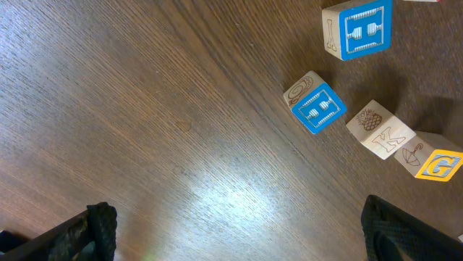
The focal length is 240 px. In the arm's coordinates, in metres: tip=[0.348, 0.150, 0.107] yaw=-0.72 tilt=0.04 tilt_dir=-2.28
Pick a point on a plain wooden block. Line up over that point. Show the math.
Plain wooden block: pixel (380, 130)
Going straight down, the gripper lands at: (231, 105)
Gap right in the image ≈ 0.111 m
Gap up in the image ≈ -0.007 m
Image right, in the arm's axes = (cos(yaw), sin(yaw)) = (cos(-0.72), sin(-0.72)) = (0.752, -0.659)
Image up, in the arm's axes = (-sin(yaw), cos(yaw)) = (0.659, 0.752)
Move = gap right · image right + gap up · image up = 0.111 · (0.752, -0.659) + (-0.007) · (0.659, 0.752) = (0.079, -0.078) m
Target = tip + move = (0.348, 0.150) + (0.079, -0.078) = (0.427, 0.072) m
Length of the move = √(0.079² + (-0.078)²) = 0.111 m
Lined up already (within 0.02 m)? 0.111 ≥ 0.02, so no
